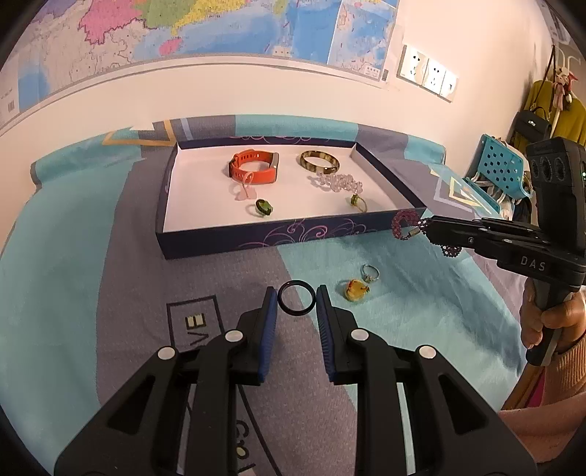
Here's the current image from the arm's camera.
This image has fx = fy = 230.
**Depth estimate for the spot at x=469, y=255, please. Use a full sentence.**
The estimated depth of the spot at x=469, y=255 from the camera is 24.6 centimetres.

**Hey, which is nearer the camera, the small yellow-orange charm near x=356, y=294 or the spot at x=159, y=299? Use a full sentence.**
Weighing the small yellow-orange charm near x=356, y=294 against the spot at x=159, y=299 for camera distance, the nearer is the spot at x=159, y=299.

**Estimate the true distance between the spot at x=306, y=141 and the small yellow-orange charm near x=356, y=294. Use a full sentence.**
The 3D distance between the spot at x=306, y=141 and the small yellow-orange charm near x=356, y=294 comes to 25.7 centimetres.

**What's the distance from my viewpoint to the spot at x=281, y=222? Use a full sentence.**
In camera coordinates, the spot at x=281, y=222 has a depth of 18.3 centimetres.

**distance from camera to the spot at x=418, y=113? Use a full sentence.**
The depth of the spot at x=418, y=113 is 46.2 centimetres.

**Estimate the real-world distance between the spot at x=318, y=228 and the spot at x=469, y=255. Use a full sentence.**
The 3D distance between the spot at x=318, y=228 and the spot at x=469, y=255 comes to 23.0 centimetres.

